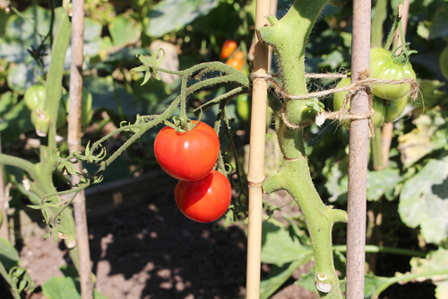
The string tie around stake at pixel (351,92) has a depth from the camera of 661 mm.
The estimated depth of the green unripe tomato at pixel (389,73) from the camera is 703 mm.
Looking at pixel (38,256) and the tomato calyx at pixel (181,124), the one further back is pixel (38,256).
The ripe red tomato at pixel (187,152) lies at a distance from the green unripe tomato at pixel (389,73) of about 221 mm.
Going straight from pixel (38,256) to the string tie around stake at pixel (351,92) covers 874 mm.
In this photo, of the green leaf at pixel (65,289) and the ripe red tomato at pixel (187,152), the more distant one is the green leaf.
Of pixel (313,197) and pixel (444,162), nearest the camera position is pixel (313,197).
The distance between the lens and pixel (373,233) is 1209 mm.
